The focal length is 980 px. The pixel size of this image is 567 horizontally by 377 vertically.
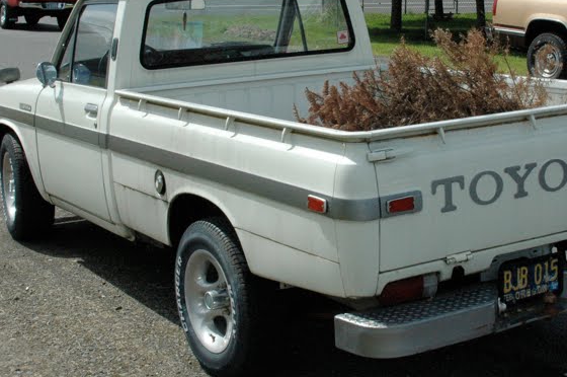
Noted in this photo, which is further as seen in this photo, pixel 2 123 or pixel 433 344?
pixel 2 123

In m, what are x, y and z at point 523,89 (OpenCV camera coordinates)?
(1.23, -0.51, 4.95)

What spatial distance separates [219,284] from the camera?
15.2ft

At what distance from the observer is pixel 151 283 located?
613cm

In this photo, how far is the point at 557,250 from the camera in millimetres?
4496

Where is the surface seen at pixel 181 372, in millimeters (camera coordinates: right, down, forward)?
(-492, 890, 4786)

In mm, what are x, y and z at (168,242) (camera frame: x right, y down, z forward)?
(-582, 274, 4995)

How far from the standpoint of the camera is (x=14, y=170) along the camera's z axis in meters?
6.73

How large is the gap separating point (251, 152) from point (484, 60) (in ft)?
4.48

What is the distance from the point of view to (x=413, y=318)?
3848 mm

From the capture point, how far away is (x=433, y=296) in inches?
159

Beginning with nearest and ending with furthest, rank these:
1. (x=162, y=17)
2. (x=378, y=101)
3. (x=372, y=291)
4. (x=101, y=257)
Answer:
1. (x=372, y=291)
2. (x=378, y=101)
3. (x=162, y=17)
4. (x=101, y=257)

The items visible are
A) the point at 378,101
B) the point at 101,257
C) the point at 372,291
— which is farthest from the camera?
the point at 101,257

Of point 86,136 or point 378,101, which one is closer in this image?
point 378,101

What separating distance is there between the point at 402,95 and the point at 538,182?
2.81 feet

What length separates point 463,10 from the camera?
35.2m

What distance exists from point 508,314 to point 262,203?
1153 mm

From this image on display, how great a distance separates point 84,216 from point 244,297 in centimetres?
196

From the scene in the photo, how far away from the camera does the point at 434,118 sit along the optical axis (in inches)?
183

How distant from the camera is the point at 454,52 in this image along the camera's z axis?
4896 mm

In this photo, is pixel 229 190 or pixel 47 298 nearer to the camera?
pixel 229 190

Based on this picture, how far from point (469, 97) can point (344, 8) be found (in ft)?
5.93

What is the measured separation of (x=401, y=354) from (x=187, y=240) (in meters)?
1.33
